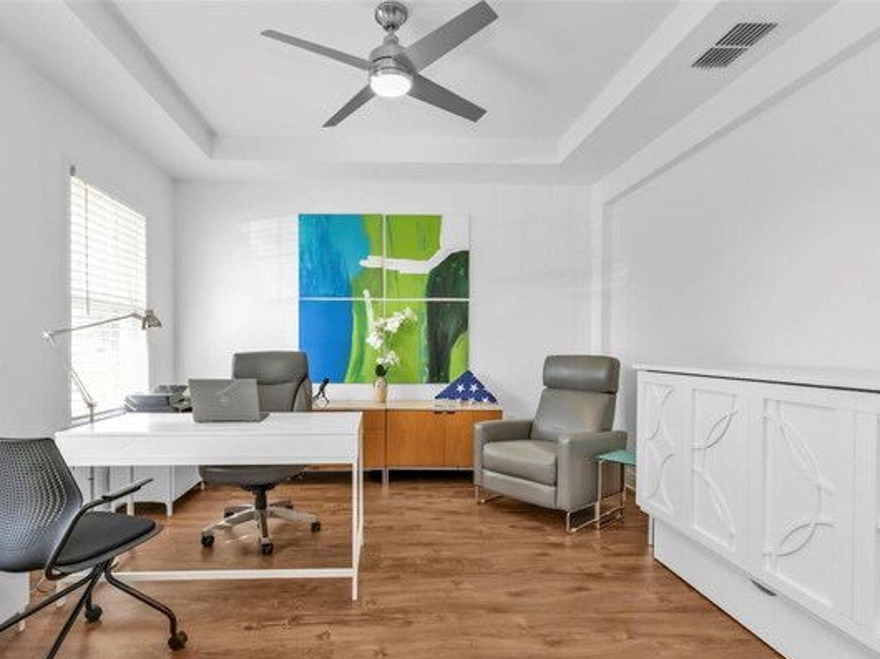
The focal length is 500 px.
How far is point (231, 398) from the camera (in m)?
2.47
